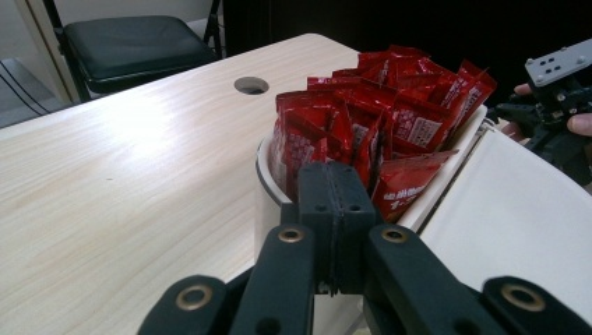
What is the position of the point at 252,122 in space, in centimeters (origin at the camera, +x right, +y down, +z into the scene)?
(-5.2, -5.5, 37.1)

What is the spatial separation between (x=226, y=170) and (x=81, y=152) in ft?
0.470

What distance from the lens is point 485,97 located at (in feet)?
0.580

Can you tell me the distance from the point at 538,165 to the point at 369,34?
43.21 inches

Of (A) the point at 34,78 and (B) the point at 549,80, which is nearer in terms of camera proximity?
(B) the point at 549,80

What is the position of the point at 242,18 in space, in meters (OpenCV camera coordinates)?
(-0.262, -0.740, 1.503)

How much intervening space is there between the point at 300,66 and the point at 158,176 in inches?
12.14

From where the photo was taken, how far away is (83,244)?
0.231 meters

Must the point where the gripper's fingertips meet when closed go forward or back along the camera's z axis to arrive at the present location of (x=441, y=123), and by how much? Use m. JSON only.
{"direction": "forward", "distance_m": 0.051}

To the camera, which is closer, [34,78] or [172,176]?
[172,176]

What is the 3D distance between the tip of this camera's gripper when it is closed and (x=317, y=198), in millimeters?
29

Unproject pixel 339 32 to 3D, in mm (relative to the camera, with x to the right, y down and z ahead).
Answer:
(186, -551, 1238)

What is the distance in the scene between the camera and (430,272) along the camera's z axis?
0.059 meters

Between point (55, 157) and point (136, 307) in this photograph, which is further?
point (55, 157)

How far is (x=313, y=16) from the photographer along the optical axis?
1.290 m

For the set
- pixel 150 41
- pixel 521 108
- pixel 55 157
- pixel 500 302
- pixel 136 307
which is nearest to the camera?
pixel 500 302

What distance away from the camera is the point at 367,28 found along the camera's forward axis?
1.146m

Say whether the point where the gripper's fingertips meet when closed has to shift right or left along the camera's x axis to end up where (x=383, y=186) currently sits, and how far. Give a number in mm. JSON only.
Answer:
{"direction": "right", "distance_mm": 25}

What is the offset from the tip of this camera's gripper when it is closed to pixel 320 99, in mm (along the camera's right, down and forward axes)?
(1, -37, 26)

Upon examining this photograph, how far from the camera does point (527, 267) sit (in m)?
0.135

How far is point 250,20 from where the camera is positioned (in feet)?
4.847

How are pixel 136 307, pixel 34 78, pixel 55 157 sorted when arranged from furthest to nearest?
pixel 34 78
pixel 55 157
pixel 136 307

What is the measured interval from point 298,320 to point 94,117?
1.223 ft

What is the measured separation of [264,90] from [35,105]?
1.325 meters

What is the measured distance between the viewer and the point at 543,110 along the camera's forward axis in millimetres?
330

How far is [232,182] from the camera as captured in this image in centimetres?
29.8

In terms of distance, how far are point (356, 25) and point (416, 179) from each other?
1.203 metres
